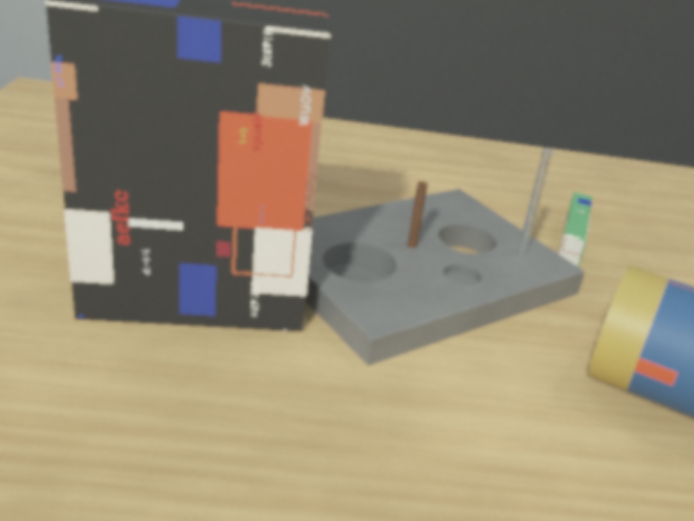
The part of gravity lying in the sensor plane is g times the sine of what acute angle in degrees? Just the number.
59
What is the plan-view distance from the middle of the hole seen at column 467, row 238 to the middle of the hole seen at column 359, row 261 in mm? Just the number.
59
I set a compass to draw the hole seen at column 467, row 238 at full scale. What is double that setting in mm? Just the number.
28
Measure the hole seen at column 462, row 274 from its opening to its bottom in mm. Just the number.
4
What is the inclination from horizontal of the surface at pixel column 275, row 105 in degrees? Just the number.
90
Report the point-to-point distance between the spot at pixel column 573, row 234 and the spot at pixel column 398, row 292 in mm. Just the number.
102
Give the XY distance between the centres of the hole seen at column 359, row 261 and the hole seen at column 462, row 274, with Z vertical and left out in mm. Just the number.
44
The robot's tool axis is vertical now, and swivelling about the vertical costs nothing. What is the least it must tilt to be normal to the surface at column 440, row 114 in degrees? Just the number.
90
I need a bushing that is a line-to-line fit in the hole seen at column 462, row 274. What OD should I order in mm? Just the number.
17
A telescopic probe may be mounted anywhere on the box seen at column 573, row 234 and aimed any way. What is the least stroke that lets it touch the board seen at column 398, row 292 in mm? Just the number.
7
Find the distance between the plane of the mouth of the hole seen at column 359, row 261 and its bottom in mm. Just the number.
11
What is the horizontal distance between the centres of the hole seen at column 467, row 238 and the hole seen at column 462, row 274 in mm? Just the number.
33
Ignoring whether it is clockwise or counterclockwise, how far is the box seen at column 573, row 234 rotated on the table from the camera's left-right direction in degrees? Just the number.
71
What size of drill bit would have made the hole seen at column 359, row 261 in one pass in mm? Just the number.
32
